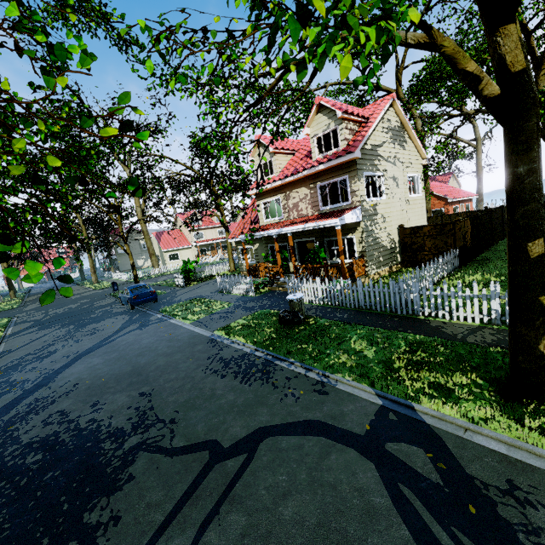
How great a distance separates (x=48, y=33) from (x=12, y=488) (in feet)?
22.2

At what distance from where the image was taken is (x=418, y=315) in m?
8.84

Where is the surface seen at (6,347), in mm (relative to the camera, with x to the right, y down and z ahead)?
(-13626, 3815, 13953)

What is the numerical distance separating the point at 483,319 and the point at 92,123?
9.46 m

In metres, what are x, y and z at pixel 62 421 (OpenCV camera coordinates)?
(-4.93, 3.49, 6.40)

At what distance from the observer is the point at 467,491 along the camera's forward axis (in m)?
3.40

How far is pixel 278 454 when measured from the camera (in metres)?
4.44

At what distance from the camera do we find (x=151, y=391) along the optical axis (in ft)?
23.3

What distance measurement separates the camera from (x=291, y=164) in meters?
16.7

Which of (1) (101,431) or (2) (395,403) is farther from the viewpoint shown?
(1) (101,431)

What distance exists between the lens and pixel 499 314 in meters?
7.23

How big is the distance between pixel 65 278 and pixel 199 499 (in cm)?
374

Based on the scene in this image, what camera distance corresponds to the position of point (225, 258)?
50.5 m

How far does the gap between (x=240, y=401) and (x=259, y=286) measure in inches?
414

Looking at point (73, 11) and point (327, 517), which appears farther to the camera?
point (73, 11)

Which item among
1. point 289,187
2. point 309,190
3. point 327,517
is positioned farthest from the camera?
point 289,187

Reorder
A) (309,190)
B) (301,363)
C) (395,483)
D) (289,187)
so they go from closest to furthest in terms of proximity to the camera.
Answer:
(395,483)
(301,363)
(309,190)
(289,187)

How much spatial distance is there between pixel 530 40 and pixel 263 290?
2081 centimetres

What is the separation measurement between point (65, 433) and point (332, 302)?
30.1 ft

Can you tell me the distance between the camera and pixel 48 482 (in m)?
4.64

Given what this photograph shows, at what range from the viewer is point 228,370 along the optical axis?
7.53 m

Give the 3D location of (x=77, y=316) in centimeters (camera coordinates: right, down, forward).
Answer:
(-1353, 304, 1886)
